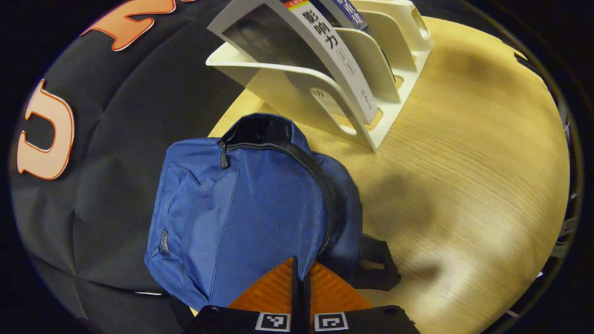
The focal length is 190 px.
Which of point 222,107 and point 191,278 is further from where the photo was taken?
point 222,107

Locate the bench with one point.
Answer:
(467, 163)

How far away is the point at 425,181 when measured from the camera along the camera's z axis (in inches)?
7.08

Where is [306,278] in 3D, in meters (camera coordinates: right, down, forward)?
(0.006, 0.079, 0.100)

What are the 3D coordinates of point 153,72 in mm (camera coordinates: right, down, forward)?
(-351, -283, 315)

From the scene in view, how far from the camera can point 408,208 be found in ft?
0.586

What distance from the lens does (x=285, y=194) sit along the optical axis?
0.626ft

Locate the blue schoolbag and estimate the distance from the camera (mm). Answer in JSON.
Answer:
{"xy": [235, 216], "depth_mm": 217}

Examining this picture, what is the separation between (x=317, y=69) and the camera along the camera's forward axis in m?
0.192

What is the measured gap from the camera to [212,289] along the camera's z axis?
17.9 centimetres

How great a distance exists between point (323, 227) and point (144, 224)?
66.5 centimetres

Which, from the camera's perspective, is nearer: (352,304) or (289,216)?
(352,304)

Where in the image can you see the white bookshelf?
(384, 56)

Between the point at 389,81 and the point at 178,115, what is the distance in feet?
1.655

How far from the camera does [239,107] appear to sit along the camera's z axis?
19.57 inches

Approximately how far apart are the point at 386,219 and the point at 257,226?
0.473ft

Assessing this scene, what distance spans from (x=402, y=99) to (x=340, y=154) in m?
0.136

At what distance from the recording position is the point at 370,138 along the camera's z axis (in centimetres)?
20.0

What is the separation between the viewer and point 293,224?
0.170 m

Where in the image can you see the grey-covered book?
[271, 32]

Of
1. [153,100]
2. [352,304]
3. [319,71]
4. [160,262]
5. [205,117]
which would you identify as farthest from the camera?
[205,117]
